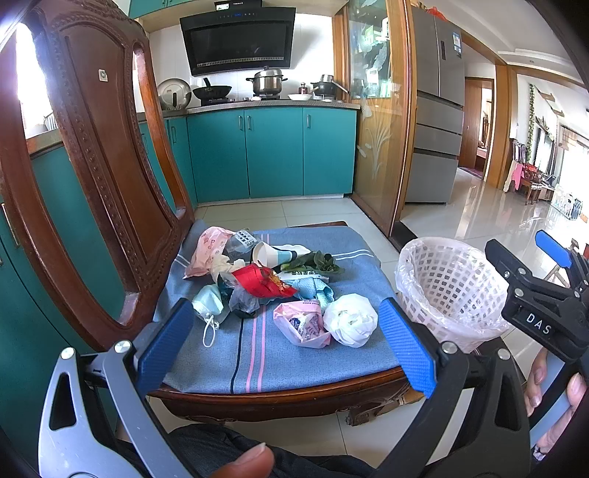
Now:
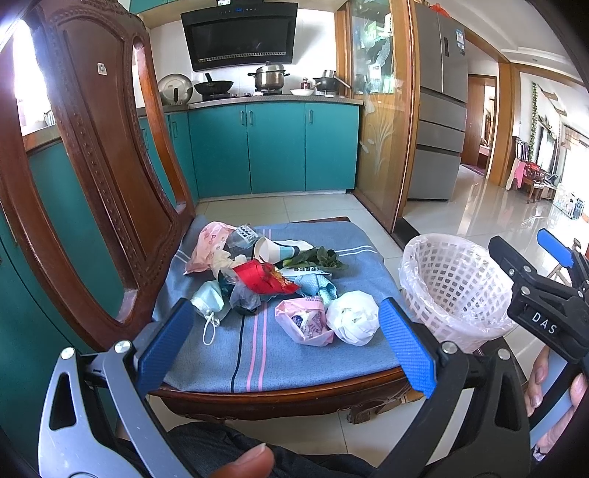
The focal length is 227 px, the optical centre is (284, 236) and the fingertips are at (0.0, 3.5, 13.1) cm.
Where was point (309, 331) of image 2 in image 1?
[306, 333]
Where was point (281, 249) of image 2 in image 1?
[279, 253]
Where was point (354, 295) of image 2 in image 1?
[351, 298]
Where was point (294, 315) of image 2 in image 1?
[292, 318]
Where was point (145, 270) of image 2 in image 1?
[146, 274]
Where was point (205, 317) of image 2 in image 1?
[204, 320]
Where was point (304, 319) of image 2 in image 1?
[302, 322]
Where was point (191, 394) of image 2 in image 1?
[191, 395]
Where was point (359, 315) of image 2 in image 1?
[355, 317]
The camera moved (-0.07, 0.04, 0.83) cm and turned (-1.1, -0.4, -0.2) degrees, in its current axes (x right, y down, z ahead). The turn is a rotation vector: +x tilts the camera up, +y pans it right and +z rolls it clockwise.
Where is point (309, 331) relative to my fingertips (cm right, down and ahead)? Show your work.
Match in image 1: (306, 333)
Lens distortion: small
Corrected for the turn = (306, 333) rotated by (1.1, 0.4, 0.2) degrees = (307, 328)
Parallax in y = 328 − 331 = -3 px, too small to triangulate
Depth by eye ≈ 26.4 cm
Right of the camera ≈ 3.0 cm
Down from the camera ≈ 11.8 cm
Offset = (right, down, depth) − fingertips = (3.0, 11.8, 26.4) − (0.0, 3.5, 13.1) = (3.0, 8.3, 13.3) cm
Between the fingers? no
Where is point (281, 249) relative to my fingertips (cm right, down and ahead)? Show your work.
Match in image 1: (279, 253)
Lens distortion: small
Corrected for the turn = (279, 253) rotated by (1.1, 0.4, 0.2) degrees = (281, 249)
Parallax in x = 281 − 281 = 0 px, too small to triangulate
Depth by eye ≈ 38.5 cm
Right of the camera ≈ -0.7 cm
Down from the camera ≈ 2.1 cm
Offset = (right, down, depth) − fingertips = (-0.7, 2.1, 38.5) − (0.0, 3.5, 13.1) = (-0.7, -1.4, 25.4) cm
Between the fingers? no
